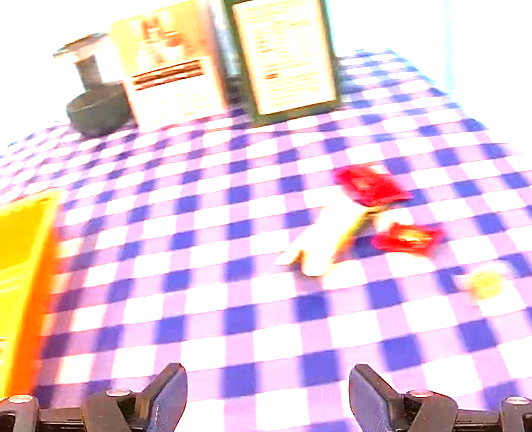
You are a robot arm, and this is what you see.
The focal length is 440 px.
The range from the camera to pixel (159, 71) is 61.2 cm.
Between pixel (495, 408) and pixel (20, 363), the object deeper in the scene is pixel (20, 363).
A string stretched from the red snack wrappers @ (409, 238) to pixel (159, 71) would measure 44.3 cm.
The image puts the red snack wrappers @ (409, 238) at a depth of 34.4 cm.
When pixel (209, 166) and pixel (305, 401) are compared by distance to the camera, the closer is pixel (305, 401).
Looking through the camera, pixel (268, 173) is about 48.5 cm away.
